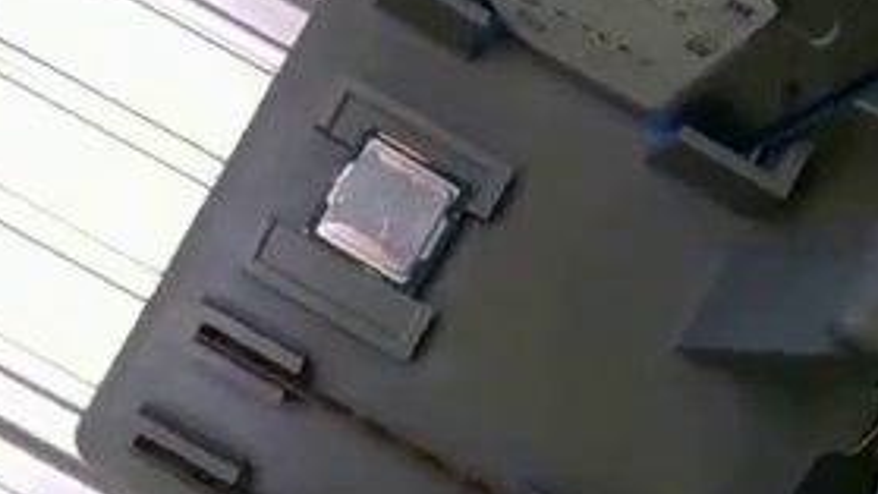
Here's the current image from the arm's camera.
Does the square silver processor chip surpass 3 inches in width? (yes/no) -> no
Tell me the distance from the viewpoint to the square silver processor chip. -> about 14.0 inches
